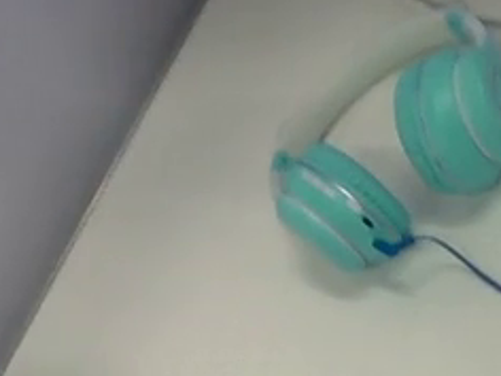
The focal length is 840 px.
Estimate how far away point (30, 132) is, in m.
0.831
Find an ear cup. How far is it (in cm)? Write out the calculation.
Position in the image: (463, 128)
Endpoints: (431, 57), (493, 183)
Span in the image = √((493 - 431)² + (183 - 57)²) = 140 px
Physical span ≈ 7.9 cm
Depth = focal length × physical span / span in the image = 840 × 7.9 / 140 = 47.4 cm
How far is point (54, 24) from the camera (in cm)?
82.5
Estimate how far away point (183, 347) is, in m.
0.624
